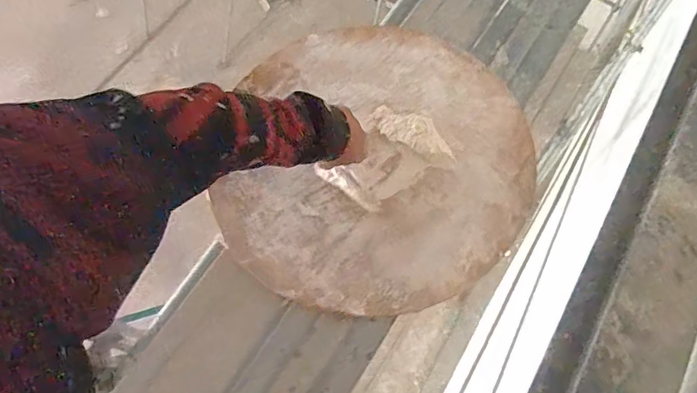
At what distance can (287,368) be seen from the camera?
2.495 feet

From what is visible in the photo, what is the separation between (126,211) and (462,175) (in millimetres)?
630

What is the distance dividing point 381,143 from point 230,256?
33.9 cm

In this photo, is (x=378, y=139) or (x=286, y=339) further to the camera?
(x=378, y=139)

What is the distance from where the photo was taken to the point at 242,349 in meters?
0.78

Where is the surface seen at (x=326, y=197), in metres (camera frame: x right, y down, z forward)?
(-0.039, 0.002, 0.859)

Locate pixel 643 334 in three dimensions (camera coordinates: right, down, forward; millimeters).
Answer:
(521, 244, 849)

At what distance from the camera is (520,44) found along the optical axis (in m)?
1.04

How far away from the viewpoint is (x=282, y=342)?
30.61 inches

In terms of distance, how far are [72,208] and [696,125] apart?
1192 millimetres

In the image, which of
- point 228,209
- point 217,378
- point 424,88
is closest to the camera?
point 217,378

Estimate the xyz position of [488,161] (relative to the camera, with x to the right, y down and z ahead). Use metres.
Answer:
(0.258, -0.063, 0.882)

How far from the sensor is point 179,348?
790 millimetres

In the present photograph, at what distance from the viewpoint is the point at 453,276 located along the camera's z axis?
78.9 centimetres

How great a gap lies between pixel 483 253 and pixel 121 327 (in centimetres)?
67.4

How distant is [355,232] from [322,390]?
25.6 cm

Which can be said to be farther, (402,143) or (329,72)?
(329,72)

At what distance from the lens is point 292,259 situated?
0.81 m

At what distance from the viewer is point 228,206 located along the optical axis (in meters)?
0.86

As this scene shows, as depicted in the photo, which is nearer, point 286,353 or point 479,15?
point 286,353

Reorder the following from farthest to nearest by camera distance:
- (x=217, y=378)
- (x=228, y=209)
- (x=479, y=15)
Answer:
(x=479, y=15), (x=228, y=209), (x=217, y=378)

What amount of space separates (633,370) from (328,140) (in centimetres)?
66.8

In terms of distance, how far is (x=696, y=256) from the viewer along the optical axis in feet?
3.04
